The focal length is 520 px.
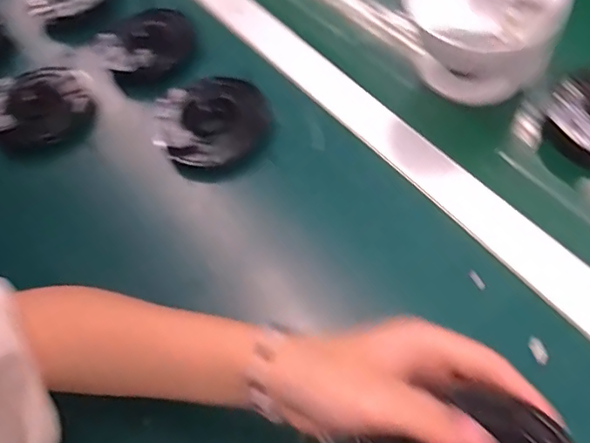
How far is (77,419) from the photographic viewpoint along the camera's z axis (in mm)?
338

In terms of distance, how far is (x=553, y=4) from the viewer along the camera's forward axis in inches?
16.13

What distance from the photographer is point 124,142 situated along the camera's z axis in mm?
494

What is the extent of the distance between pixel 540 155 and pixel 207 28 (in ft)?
1.083

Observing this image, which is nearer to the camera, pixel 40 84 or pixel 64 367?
pixel 64 367

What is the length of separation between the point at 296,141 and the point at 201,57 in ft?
0.420

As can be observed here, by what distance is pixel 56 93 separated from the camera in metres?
0.513

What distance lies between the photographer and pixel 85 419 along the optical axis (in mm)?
340

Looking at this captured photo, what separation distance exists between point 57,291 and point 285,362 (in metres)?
0.167

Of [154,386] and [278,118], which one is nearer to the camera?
[154,386]

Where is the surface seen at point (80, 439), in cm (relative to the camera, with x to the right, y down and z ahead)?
(-13.8, 13.9, 33.6)

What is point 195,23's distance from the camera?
50.8cm

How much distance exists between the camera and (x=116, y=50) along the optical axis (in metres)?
0.524

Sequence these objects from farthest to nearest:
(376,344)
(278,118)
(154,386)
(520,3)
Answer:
1. (278,118)
2. (520,3)
3. (154,386)
4. (376,344)

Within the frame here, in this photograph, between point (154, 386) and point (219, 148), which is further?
point (219, 148)

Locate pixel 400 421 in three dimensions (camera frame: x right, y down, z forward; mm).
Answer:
(44, 84, 219)

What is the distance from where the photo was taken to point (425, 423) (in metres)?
0.218

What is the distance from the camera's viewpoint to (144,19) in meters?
0.559

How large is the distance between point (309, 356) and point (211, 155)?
0.257m

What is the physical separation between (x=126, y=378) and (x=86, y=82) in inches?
13.03

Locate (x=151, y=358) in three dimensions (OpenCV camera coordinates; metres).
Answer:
(-0.083, 0.079, 0.301)

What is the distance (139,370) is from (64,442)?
79 millimetres

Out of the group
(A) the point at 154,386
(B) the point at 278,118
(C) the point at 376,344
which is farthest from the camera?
(B) the point at 278,118
